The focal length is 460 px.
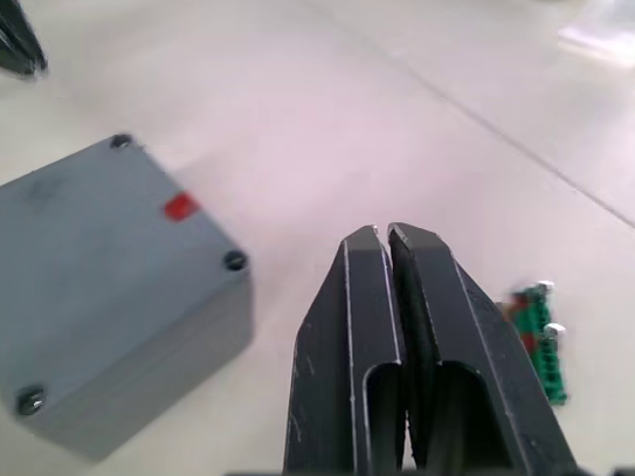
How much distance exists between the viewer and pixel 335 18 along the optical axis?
318 mm

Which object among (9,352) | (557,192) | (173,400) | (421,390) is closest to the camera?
(421,390)

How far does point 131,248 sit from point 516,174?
0.647 feet

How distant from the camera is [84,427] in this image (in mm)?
129

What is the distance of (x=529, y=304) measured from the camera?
7.30 inches

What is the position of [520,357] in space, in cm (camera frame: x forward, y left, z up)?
(6.4, -2.9, -1.7)

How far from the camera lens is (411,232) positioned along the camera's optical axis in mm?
87

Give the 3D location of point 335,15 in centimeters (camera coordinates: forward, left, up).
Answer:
(32.0, -1.2, 15.9)

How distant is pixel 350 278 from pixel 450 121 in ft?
0.717

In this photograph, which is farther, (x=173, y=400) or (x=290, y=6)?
(x=290, y=6)

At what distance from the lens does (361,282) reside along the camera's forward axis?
73 mm

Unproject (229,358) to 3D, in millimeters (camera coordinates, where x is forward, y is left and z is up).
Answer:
(172, 33, -45)

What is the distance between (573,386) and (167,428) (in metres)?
0.150

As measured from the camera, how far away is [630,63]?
1.025ft

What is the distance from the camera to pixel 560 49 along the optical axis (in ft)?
1.039

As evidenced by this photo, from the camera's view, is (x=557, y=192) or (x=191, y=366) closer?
(x=191, y=366)

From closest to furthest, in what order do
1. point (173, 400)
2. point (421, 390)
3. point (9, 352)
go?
point (421, 390) → point (9, 352) → point (173, 400)

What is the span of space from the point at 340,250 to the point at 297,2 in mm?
296

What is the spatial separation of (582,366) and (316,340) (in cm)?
15.6

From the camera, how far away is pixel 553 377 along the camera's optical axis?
16.2cm

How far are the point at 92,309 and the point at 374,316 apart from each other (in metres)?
0.090

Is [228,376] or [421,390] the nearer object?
[421,390]

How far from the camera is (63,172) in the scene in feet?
0.507
